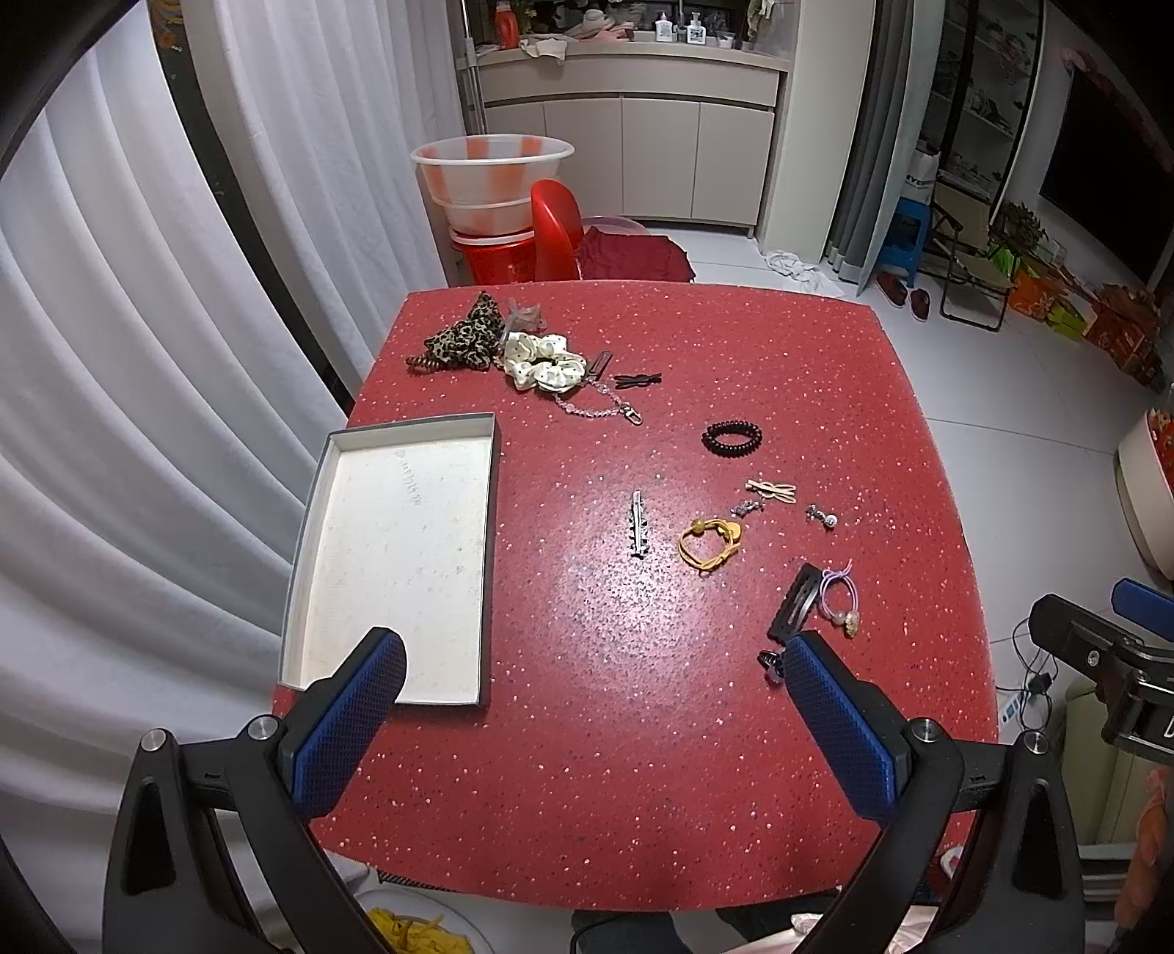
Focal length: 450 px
Q: Using the camera axes x right, y down, z forward, what are the x, y, z coordinates of the white scrunchie in cm?
A: -6.5, -16.4, 51.9
